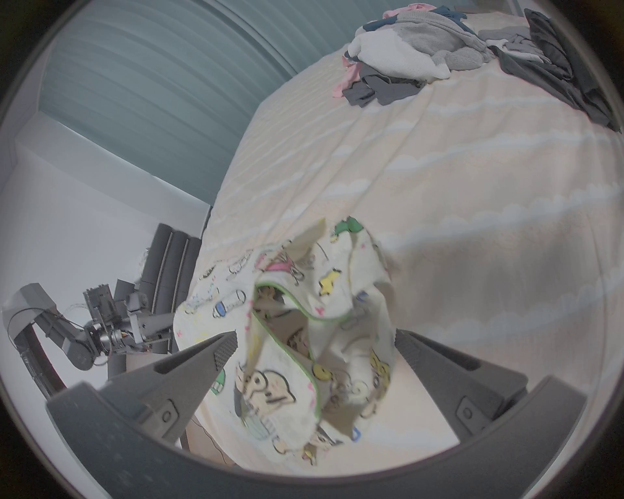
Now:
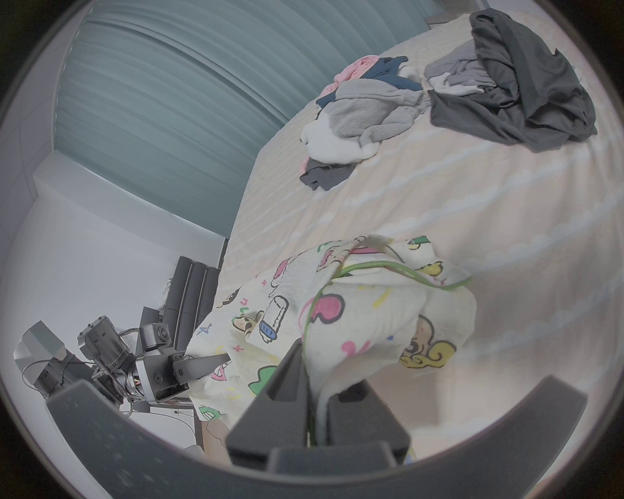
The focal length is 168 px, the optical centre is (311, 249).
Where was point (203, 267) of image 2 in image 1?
[185, 236]
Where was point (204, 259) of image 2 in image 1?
[185, 227]
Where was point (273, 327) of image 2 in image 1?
moved
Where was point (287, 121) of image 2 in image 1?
[296, 73]
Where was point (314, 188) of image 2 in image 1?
[363, 105]
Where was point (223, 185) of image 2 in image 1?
[213, 143]
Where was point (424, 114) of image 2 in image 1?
[490, 62]
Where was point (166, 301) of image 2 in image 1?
[142, 274]
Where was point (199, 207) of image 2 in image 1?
[184, 168]
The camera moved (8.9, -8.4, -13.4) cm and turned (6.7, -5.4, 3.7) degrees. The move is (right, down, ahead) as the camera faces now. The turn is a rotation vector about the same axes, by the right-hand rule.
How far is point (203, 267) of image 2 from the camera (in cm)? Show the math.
Same point in image 1: (185, 236)
Lens distortion: too large to triangulate
Estimated depth ~ 180.3 cm
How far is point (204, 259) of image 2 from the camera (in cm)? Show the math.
Same point in image 1: (185, 227)
Lens distortion: too large to triangulate
Estimated depth ~ 185.0 cm
